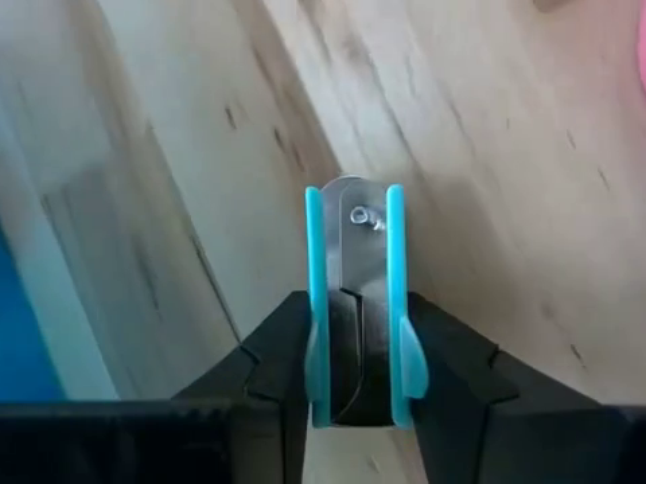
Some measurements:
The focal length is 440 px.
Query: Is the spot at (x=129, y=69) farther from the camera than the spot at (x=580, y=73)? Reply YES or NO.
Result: YES
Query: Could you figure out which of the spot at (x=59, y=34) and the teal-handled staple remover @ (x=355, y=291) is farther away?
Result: the spot at (x=59, y=34)
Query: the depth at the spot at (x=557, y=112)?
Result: 3.8 in
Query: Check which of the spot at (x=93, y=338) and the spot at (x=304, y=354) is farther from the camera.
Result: the spot at (x=93, y=338)
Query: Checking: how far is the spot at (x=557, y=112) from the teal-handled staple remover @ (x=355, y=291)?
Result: 2.3 in
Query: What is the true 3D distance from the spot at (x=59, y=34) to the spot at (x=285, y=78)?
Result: 2.6 in
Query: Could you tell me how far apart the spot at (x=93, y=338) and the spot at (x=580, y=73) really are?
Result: 5.5 in
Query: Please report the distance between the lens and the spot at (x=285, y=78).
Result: 4.2 in
